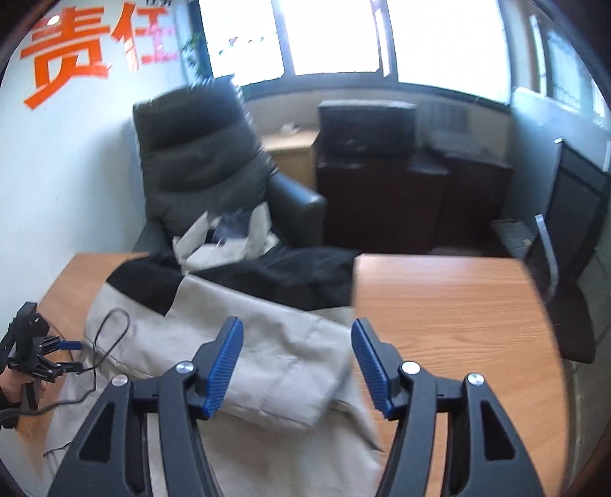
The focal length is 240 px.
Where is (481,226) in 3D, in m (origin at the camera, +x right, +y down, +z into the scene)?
(1.150, -0.205, 1.128)

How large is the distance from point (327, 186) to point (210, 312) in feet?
3.323

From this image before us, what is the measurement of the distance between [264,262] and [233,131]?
32.48 inches

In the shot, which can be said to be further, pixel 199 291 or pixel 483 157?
pixel 483 157

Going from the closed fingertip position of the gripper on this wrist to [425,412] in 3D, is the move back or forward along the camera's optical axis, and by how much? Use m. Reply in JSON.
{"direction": "back", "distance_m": 0.078}

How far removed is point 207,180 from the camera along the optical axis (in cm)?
97.0

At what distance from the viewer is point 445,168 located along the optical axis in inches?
39.49

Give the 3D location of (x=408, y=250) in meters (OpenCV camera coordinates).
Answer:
(0.682, -0.059, 1.337)

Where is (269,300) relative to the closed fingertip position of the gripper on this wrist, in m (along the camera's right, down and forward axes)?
(-0.043, 0.025, 0.219)

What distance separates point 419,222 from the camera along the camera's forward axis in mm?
1193

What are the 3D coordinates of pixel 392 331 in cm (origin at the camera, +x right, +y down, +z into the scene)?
(12.8, 9.6, 28.8)

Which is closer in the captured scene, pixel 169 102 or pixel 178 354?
pixel 178 354

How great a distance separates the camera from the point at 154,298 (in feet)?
1.262

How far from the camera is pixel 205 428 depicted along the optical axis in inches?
8.41

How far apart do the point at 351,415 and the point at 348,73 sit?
5.429 feet

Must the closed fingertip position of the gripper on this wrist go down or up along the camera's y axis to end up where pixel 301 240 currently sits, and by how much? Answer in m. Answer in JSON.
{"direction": "up", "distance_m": 0.105}

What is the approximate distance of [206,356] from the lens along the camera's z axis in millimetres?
81

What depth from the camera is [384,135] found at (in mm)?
1035

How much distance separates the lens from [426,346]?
0.856 ft

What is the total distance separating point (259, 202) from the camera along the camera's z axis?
1056 millimetres

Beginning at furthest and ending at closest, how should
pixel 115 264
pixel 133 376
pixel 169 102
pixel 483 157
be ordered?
pixel 483 157 → pixel 169 102 → pixel 115 264 → pixel 133 376

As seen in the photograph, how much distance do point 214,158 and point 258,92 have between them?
818 mm

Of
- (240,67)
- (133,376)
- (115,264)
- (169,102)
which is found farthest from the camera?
(240,67)

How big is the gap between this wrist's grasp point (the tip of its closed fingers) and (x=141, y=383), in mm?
88

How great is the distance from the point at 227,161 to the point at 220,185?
0.388 feet

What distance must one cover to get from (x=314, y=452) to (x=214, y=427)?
12.0cm
